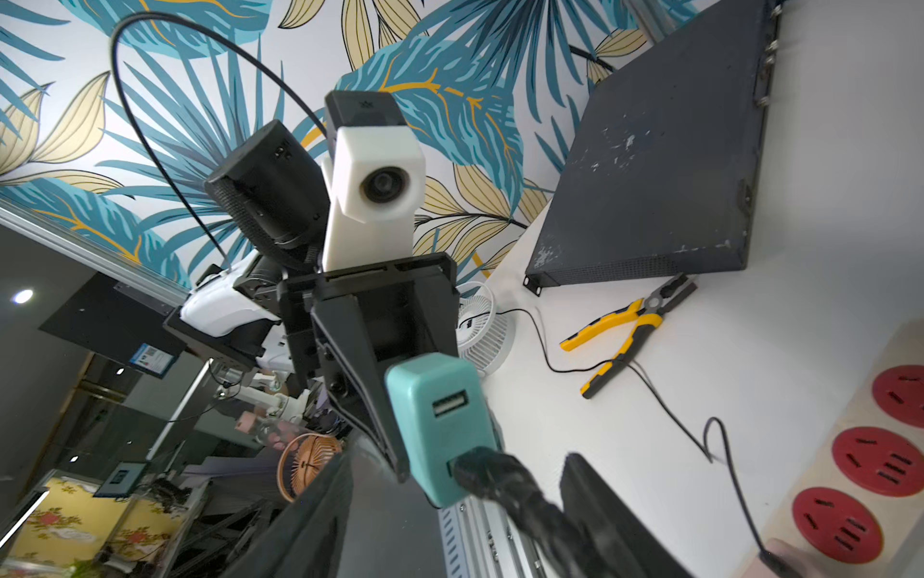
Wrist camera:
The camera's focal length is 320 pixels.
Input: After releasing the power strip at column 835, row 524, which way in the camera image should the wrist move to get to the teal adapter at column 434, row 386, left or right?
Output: left
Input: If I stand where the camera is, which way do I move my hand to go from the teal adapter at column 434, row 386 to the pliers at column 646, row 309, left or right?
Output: right
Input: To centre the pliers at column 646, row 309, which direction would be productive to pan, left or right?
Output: right
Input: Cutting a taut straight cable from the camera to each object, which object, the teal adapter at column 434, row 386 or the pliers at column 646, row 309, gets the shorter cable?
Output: the teal adapter
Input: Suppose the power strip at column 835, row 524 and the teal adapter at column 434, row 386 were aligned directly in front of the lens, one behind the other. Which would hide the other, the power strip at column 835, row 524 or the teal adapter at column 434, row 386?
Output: the teal adapter
